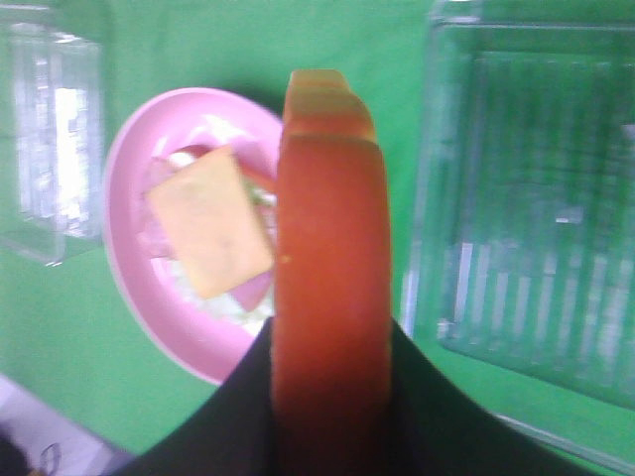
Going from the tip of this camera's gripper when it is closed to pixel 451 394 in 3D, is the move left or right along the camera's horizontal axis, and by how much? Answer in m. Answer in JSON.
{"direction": "right", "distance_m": 0.022}

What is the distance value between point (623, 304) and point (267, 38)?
0.254 metres

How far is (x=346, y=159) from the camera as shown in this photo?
0.076 metres

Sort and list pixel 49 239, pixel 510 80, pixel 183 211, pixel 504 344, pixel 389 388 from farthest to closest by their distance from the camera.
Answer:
pixel 49 239 > pixel 183 211 > pixel 504 344 > pixel 510 80 > pixel 389 388

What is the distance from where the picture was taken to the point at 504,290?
275mm

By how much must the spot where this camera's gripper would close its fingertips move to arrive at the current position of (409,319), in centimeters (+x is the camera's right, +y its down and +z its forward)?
(5.6, 3.0, 18.5)

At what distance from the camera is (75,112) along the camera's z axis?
41.8 cm

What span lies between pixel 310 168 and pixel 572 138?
0.716ft

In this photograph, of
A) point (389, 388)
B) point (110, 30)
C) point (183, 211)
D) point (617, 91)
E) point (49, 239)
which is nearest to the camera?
point (389, 388)

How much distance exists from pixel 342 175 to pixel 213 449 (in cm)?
4.2

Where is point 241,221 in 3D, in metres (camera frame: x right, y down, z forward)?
(-0.049, 0.001, 0.322)

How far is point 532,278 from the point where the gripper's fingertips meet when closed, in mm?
186

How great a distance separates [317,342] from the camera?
71mm

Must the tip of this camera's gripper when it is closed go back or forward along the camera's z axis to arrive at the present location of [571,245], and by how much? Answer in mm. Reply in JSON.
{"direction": "forward", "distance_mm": 135}

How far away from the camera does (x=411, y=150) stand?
0.289 meters

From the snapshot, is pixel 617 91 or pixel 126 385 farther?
pixel 126 385

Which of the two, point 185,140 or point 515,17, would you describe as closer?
point 515,17

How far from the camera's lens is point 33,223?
472 millimetres

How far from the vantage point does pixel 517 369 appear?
0.278 meters

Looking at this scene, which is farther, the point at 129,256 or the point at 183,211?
the point at 129,256

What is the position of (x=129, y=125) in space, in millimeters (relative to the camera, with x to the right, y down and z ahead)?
(-133, -67, 353)

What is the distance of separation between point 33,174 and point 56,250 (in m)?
0.103

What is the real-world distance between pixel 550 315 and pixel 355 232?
0.759 ft

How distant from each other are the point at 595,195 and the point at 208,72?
9.99 inches

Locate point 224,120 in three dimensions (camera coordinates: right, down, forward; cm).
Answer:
(-6.4, -6.9, 34.0)

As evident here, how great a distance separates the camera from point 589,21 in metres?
0.238

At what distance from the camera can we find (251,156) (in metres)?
0.337
